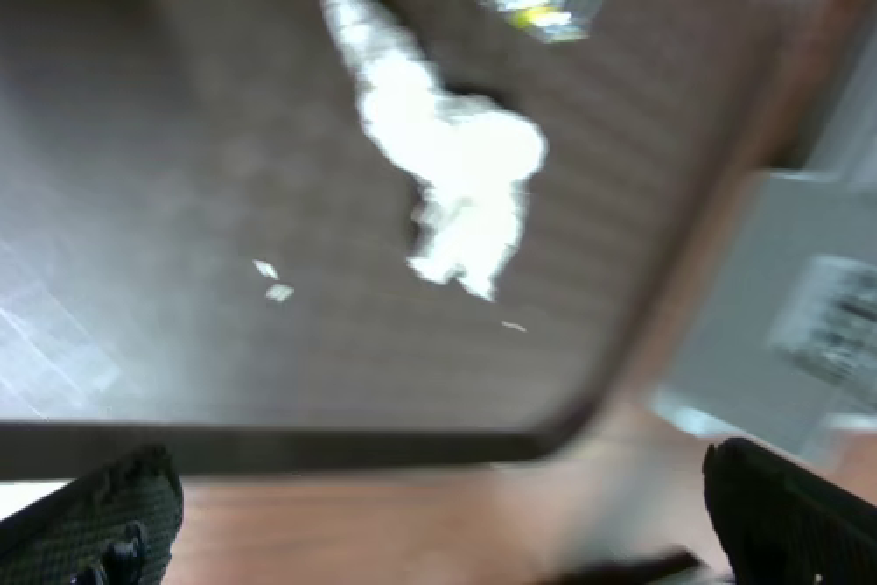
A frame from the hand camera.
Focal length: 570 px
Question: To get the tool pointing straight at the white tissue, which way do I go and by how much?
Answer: Lining up the fingers on the white tissue means moving them 0.9 cm to the right and 2.4 cm up.

